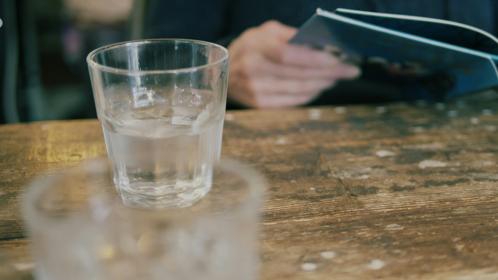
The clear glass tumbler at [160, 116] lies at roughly 0.320 m from the camera.
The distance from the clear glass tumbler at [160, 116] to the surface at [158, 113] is 0.002 m.
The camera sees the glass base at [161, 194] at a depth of 0.303 m.
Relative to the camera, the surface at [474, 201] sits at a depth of 0.324 m.
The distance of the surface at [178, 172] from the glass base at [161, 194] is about 0.015 m.
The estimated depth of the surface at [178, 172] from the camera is 0.304 m.
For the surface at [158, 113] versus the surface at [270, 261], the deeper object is the surface at [158, 113].
